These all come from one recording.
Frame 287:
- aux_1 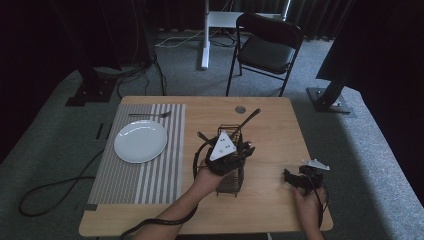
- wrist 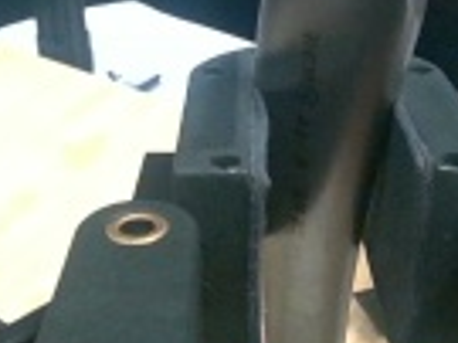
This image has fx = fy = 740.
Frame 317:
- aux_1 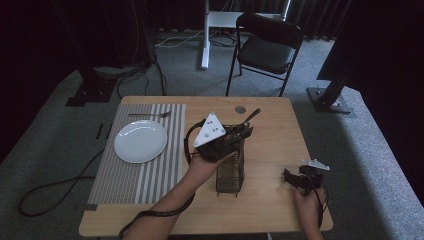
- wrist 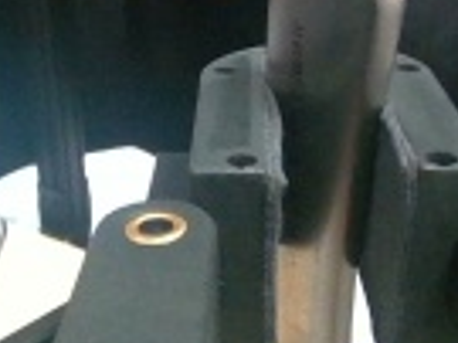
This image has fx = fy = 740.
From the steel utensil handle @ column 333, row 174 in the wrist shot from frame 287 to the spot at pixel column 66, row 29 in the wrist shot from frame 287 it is 1.5 metres.
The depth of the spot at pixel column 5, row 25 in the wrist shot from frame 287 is 1.5 metres.
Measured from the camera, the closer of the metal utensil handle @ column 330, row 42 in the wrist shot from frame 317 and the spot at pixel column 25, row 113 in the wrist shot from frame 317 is the metal utensil handle @ column 330, row 42 in the wrist shot from frame 317.
